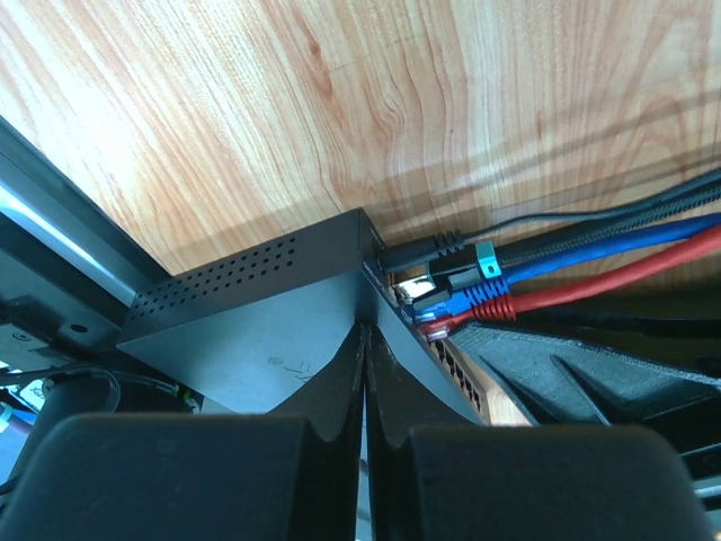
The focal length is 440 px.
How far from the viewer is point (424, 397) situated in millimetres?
87

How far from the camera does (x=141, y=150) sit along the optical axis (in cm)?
12.3

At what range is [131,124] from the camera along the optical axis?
117mm

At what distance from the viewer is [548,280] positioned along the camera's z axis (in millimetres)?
169

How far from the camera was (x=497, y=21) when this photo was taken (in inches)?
3.83

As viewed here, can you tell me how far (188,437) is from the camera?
3.1cm

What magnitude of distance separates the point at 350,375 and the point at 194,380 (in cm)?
11.1

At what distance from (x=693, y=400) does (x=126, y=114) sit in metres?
0.196

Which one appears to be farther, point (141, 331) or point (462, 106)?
point (141, 331)

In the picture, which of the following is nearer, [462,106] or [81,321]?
[462,106]

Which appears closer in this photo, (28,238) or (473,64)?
(473,64)

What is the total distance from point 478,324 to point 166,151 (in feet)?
0.380

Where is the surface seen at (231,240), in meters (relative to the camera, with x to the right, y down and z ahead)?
(-0.047, -0.011, 0.152)

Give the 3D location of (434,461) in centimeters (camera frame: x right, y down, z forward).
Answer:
(0.5, 1.3, 3.1)

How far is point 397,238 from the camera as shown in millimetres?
152

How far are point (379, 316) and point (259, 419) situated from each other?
110 mm

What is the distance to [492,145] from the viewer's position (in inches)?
4.83

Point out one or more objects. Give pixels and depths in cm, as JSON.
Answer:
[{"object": "red plug", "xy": [448, 326], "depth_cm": 16.3}, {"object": "black power lead", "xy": [434, 250], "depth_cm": 13.2}, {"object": "blue plug", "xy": [456, 299], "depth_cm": 15.2}]
